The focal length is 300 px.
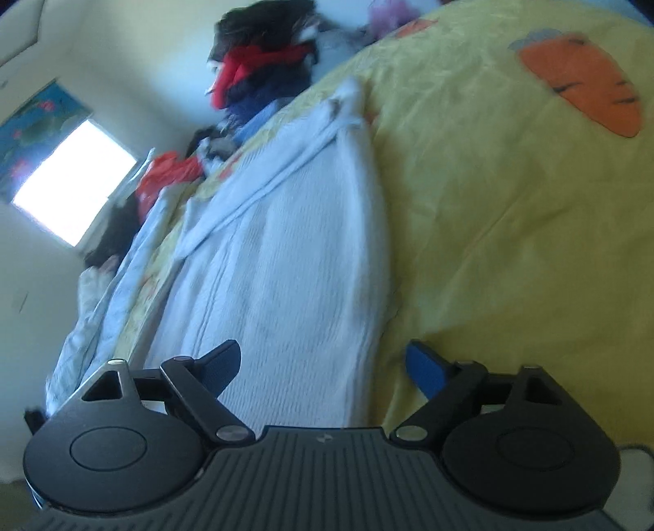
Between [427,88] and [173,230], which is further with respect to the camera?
[173,230]

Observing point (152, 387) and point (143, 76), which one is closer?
point (152, 387)

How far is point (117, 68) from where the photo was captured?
1.998 metres

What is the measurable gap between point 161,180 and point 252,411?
4.001 ft

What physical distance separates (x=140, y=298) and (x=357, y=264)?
71.9 cm

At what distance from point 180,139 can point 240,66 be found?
1.596m

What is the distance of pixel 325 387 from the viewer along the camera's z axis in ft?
0.541

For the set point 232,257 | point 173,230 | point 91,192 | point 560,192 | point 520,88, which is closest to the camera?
point 560,192

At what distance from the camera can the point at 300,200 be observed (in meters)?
0.328

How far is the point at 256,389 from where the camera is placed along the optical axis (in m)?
0.206

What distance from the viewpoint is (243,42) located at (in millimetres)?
1437

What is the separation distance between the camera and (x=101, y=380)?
0.215 ft

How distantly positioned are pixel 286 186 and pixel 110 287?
0.770 m

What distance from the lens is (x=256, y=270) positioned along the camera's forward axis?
1.016 ft

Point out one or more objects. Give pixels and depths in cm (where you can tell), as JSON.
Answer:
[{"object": "sweater", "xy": [294, 262], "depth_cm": 26.7}, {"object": "bright window", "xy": [74, 184]}, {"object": "bedspread", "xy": [511, 229], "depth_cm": 14.1}, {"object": "white printed quilt", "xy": [123, 282], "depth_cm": 76.0}]

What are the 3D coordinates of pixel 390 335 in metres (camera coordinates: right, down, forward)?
(0.036, 0.033, 0.159)

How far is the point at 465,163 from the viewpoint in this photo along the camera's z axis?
0.190 meters

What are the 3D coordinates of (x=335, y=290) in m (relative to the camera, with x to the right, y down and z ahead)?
(0.008, 0.011, 0.210)
